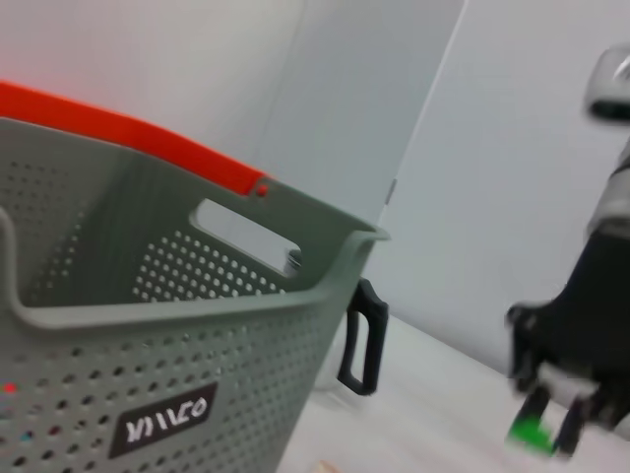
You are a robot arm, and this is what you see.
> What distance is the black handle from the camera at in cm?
Approx. 56.4 cm
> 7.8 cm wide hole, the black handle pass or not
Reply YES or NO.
YES
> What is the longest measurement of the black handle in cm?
Approx. 10.2 cm
